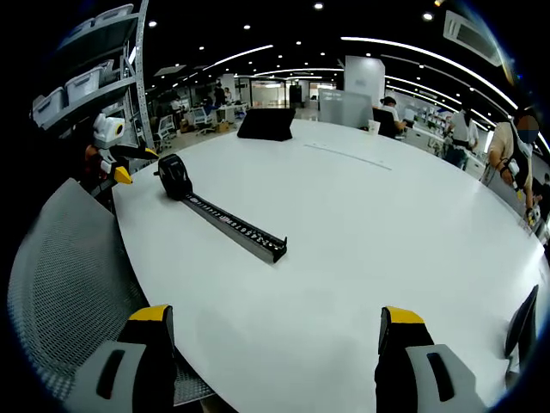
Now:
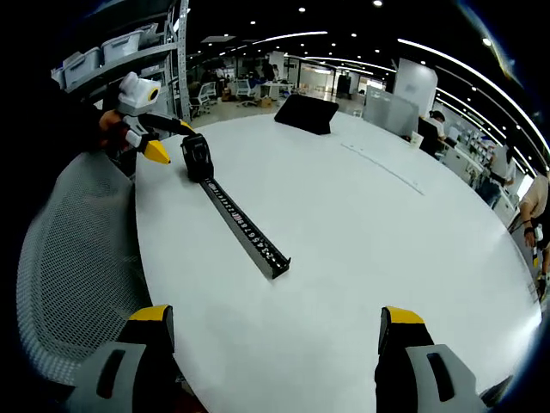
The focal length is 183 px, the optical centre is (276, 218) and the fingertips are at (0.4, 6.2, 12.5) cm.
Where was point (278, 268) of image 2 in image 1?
[277, 251]
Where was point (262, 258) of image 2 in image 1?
[259, 246]
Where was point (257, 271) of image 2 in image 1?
[256, 259]
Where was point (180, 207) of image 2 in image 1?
[165, 224]
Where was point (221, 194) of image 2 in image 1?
[204, 205]
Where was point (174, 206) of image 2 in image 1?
[158, 225]
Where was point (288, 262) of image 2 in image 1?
[285, 243]
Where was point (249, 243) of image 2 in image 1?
[242, 238]
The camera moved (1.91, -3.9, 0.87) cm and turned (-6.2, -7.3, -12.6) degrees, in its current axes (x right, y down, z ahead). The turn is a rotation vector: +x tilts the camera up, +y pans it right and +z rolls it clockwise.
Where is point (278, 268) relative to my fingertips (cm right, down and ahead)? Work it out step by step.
Same point in image 1: (277, 251)
Lens distortion: small
Corrected for the turn = (277, 251) rotated by (6.2, 7.3, 12.6) degrees = (295, 233)
Shift in y = 233 − 268 = -35 px
Pixels from centre = 233 − 218 = 15 px
Depth = (focal length × move down − pixels from centre × move ahead) ÷ shift = (183 × (-3.9) − 15 × 0.87) ÷ (-35) = (-713.7 − 13.05) ÷ (-35) = -726.75 ÷ (-35) = 20.8 cm
Right of the camera = (x − centre x) × depth ÷ focal length = (278 − 276) × 20.8 ÷ 183 = 0.2 cm
Down from the camera = (y − centre y) × depth ÷ focal length = (268 − 218) × 20.8 ÷ 183 = 5.7 cm
Offset = (right, down, depth) − fingertips = (0.2, 5.7, 20.8) − (0.4, 6.2, 12.5) = (-0.2, -0.5, 8.3) cm
Between the fingers? no
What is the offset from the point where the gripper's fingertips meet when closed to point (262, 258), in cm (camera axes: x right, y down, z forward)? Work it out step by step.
Same point in image 1: (259, 246)
Lens distortion: small
Corrected for the turn = (259, 246) rotated by (6.2, 7.3, 12.6) degrees = (279, 224)
Shift in y = 224 − 258 = -34 px
Pixels from centre = 224 − 218 = 6 px
Depth = (focal length × move down − pixels from centre × move ahead) ÷ shift = (183 × (-3.9) − 6 × 0.87) ÷ (-34) = (-713.7 − 5.22) ÷ (-34) = -718.92 ÷ (-34) = 21.1 cm
Right of the camera = (x − centre x) × depth ÷ focal length = (262 − 276) × 21.1 ÷ 183 = -1.6 cm
Down from the camera = (y − centre y) × depth ÷ focal length = (258 − 218) × 21.1 ÷ 183 = 4.6 cm
Offset = (right, down, depth) − fingertips = (-1.6, 4.6, 21.1) − (0.4, 6.2, 12.5) = (-2.0, -1.6, 8.6) cm
Between the fingers? no
